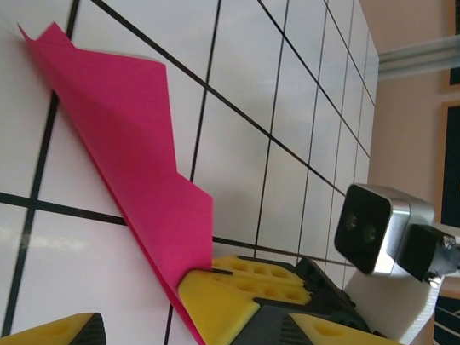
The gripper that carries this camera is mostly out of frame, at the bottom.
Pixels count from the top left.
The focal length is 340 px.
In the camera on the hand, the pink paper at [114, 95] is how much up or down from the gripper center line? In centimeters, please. up 4.7 centimeters
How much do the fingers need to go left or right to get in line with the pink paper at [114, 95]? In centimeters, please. left 3.8 centimeters
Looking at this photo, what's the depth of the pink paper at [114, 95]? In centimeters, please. roughly 16.8 centimeters
